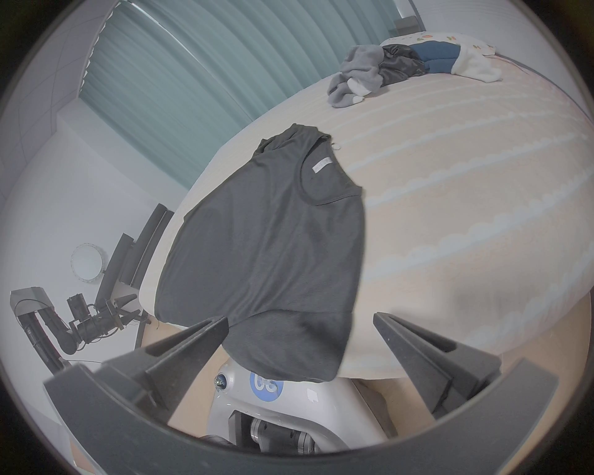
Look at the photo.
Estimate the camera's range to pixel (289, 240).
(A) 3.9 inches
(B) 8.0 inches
B
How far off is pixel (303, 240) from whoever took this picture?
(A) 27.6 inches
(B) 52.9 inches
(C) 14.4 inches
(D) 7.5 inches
D
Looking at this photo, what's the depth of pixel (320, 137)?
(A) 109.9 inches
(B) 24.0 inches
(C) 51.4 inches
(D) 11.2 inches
D
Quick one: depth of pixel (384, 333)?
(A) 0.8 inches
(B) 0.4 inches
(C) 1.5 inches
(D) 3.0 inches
D
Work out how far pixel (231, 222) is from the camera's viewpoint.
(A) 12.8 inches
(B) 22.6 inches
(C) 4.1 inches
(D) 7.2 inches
A
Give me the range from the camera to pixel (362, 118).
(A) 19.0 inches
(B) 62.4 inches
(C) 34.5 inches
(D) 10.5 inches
D
